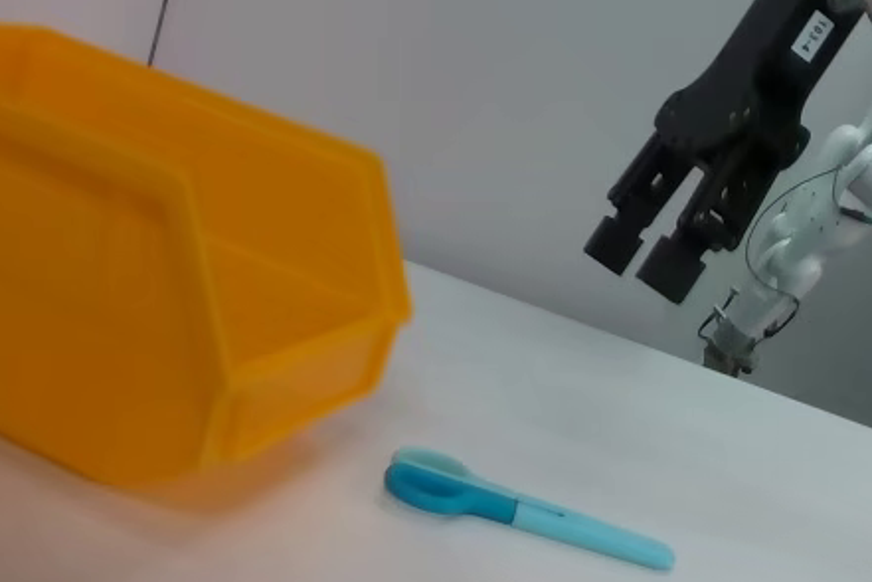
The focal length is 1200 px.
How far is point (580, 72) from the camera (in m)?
0.82
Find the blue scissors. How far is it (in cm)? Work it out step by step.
Position in the image: (432, 482)
Edge pixels: (390, 466), (666, 569)
Span in the image = √((666 − 390)² + (569 − 466)²) = 295 px
Physical span ≈ 11.8 cm
Distance from the camera = focal length × physical span ÷ span in the image = 1200 × 11.8 ÷ 295 = 48.0 cm
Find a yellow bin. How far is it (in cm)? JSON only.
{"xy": [165, 274], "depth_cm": 38.6}
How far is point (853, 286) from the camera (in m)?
2.22
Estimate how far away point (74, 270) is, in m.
0.40
